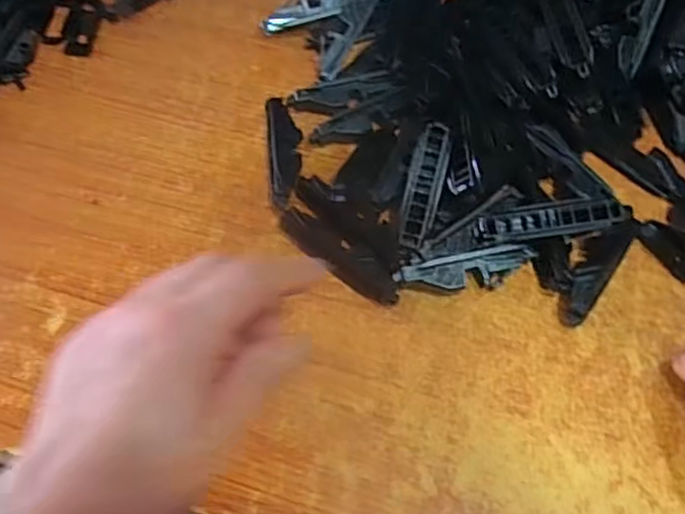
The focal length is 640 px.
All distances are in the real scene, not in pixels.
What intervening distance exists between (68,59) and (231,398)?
31.1cm

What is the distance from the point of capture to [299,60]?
453 mm

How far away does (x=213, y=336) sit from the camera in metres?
0.25

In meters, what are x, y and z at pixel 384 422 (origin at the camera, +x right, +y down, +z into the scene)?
(0.021, 0.083, 0.322)

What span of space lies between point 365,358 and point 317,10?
258 millimetres

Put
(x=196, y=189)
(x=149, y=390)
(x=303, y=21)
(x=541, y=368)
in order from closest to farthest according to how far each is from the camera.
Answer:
1. (x=149, y=390)
2. (x=541, y=368)
3. (x=196, y=189)
4. (x=303, y=21)

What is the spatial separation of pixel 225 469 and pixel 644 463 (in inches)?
8.06

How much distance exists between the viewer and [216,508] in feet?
0.98

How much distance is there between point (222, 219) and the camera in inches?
15.03

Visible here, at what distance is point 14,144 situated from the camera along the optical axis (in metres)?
0.41

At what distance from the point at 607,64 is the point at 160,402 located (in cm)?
37.1

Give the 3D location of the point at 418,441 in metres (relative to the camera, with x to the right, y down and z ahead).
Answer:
(0.037, 0.091, 0.318)

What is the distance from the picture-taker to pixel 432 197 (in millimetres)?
371

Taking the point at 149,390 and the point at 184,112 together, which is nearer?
the point at 149,390

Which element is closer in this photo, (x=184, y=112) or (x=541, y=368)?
(x=541, y=368)

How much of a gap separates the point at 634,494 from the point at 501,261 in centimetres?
13.2

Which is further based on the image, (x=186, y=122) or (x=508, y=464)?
(x=186, y=122)

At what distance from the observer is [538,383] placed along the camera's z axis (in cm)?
33.5

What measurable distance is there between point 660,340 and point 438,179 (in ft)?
0.49

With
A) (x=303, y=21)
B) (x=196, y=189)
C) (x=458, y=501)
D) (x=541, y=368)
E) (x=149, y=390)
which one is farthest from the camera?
(x=303, y=21)

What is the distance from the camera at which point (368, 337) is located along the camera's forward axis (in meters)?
0.35

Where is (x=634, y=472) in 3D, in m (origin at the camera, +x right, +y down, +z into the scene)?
(0.142, 0.105, 0.313)

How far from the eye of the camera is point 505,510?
30.2 cm
